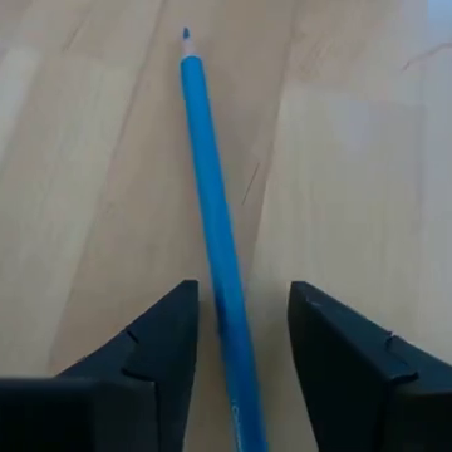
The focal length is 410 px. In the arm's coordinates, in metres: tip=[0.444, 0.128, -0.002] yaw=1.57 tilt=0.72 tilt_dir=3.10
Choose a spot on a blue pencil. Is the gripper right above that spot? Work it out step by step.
Blue pencil: at (215, 239)
Where the gripper would land: (247, 301)
Error right in the image ≈ -0.009 m
Error up in the image ≈ 0.014 m
Image right, in the arm's axes = (cos(yaw), sin(yaw)) = (cos(1.57), sin(1.57)) = (0.001, 1.000)
Image up, in the arm's axes = (-sin(yaw), cos(yaw)) = (-1.000, 0.001)
Move = error right × image right + error up × image up = -0.009 × (0.001, 1.000) + 0.014 × (-1.000, 0.001) = (-0.014, -0.009) m
New position = tip + move = (0.444, 0.128) + (-0.014, -0.009) = (0.430, 0.119) m
Length of the move = √((-0.014)² + (-0.009)²) = 0.017 m
Lined up (within 0.02 m)? 0.017 < 0.02, so yes
